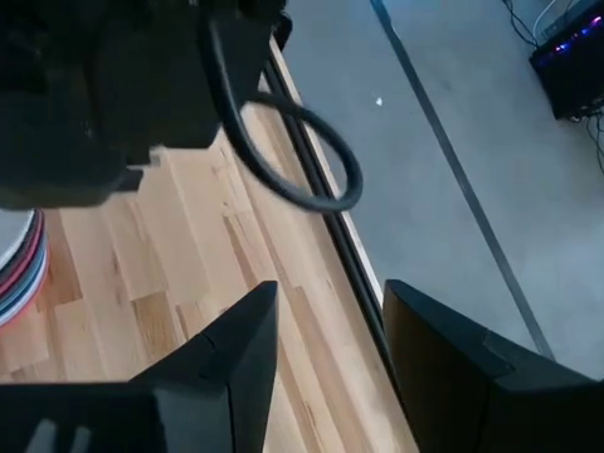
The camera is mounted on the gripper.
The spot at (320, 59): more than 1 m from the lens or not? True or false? True.
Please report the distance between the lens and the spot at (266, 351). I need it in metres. 0.084 m.
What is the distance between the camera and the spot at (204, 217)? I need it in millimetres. 528 mm.
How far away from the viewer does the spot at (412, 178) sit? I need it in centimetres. 183.6 cm.
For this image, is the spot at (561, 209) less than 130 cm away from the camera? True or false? False.
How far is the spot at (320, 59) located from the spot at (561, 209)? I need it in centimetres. 148.0 cm.
